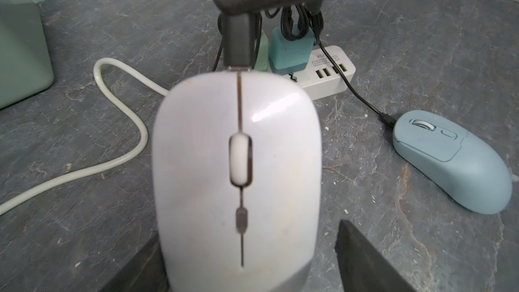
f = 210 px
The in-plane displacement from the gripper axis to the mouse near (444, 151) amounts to 7 inches right and 1 inch down.
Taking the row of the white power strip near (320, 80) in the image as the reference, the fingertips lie below it.
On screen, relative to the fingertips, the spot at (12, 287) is lower.
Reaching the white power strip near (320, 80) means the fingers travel 3 inches right, 1 inch up and 7 inches forward.
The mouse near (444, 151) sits 8 inches from the gripper's fingertips.
